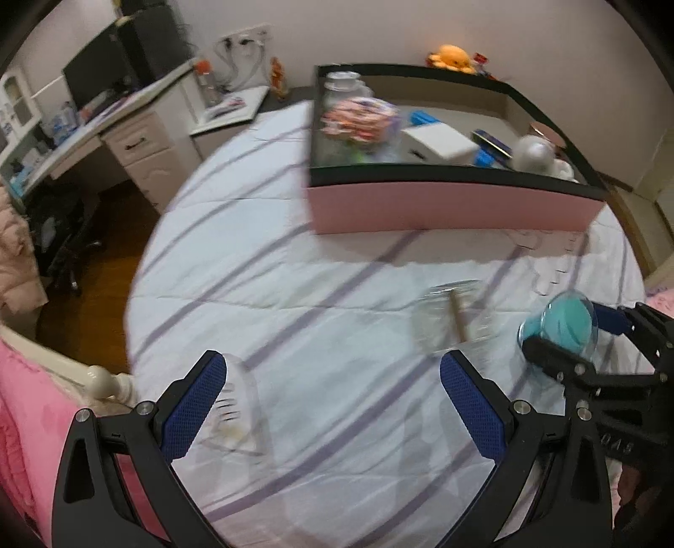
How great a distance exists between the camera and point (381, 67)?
24.4 centimetres

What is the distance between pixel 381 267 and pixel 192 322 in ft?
0.434

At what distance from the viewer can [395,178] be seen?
0.466 ft

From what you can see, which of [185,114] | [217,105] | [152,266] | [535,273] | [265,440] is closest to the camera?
[265,440]

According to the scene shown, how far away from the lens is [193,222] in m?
0.203

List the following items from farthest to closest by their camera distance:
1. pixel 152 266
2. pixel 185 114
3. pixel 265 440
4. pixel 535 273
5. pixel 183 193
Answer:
pixel 185 114
pixel 183 193
pixel 152 266
pixel 535 273
pixel 265 440

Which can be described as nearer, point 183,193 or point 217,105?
point 183,193

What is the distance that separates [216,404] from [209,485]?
0.184 feet

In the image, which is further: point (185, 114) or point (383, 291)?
point (185, 114)

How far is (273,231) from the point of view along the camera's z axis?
0.617 feet

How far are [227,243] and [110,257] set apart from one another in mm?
1616

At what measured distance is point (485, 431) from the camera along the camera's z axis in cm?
6.3

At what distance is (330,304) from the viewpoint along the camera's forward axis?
0.515 ft

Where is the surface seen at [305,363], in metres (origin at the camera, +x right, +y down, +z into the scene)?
(-0.014, 0.049, 0.140)

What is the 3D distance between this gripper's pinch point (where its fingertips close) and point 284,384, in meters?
0.036

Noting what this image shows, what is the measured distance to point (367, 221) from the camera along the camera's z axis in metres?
0.173

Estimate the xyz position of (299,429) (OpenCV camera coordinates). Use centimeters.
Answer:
(-1.7, 8.2, 12.2)

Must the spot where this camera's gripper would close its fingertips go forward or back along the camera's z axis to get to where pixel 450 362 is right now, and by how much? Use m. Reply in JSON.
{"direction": "back", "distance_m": 0.034}

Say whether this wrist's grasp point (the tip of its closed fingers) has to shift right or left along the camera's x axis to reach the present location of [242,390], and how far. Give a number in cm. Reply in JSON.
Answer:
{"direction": "left", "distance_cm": 5.1}

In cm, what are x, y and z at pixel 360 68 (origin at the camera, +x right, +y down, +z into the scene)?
(3.7, -26.2, 24.6)

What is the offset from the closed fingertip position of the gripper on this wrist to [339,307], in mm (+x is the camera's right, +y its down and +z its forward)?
(5, -16, 25)

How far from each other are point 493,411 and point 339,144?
19.3 cm

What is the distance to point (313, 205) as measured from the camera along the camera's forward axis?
160 millimetres

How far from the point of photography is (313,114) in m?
0.179

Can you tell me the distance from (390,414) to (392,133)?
0.624ft

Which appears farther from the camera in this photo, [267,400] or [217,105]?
[217,105]

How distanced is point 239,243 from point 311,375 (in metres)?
0.109
